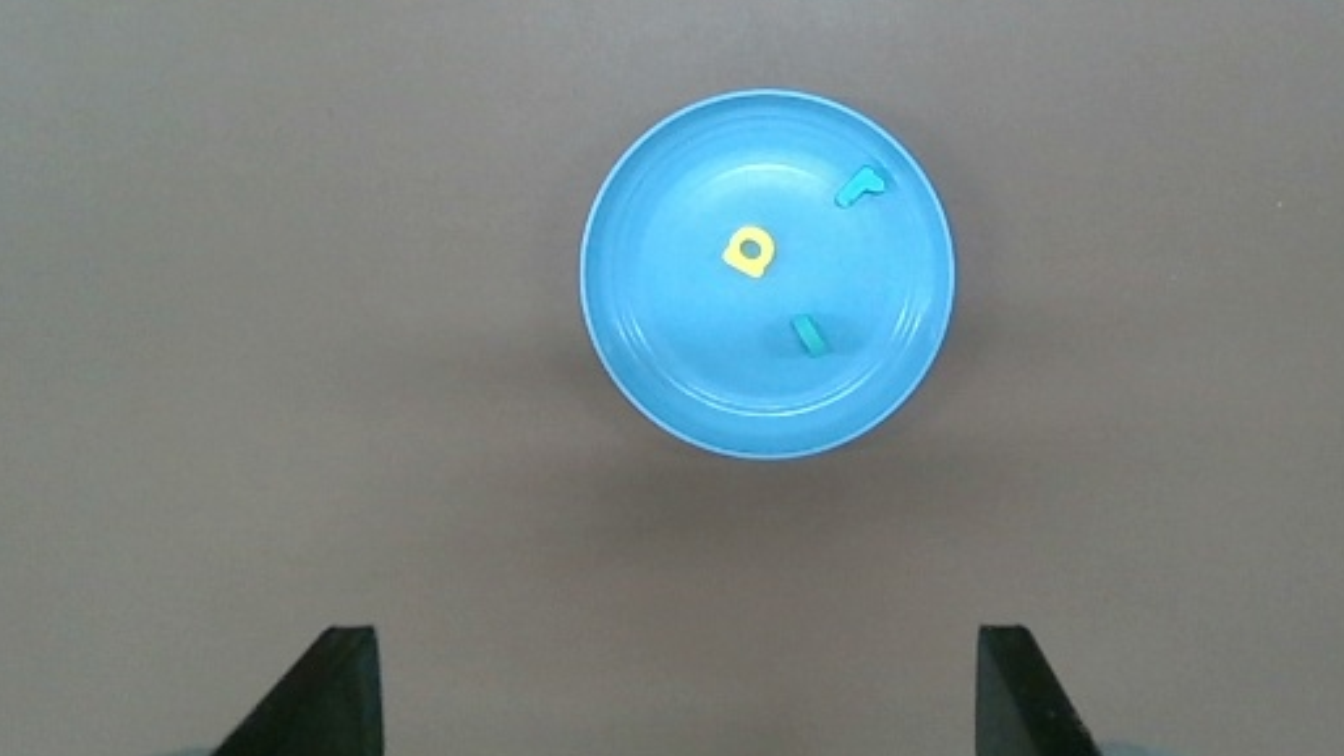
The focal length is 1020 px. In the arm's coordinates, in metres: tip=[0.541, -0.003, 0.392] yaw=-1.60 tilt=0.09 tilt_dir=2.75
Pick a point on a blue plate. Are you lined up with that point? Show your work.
Blue plate: at (770, 241)
Where the gripper would land: (750, 254)
Gap right in the image ~ 0.010 m
Gap up in the image ~ 0.006 m
Image right, in the arm's axes = (cos(yaw), sin(yaw)) = (cos(-1.60), sin(-1.60)) = (-0.029, -1.000)
Image up, in the arm's axes = (-sin(yaw), cos(yaw)) = (1.000, -0.029)
Move = gap right * image right + gap up * image up = 0.010 * (-0.029, -1.000) + 0.006 * (1.000, -0.029) = (0.006, -0.010) m
New position = tip + move = (0.541, -0.003) + (0.006, -0.010) = (0.547, -0.013) m
Length of the move = sqrt(0.006**2 + (-0.010)**2) = 0.012 m
Lined up (within 0.02 m)? 0.012 < 0.02, so yes
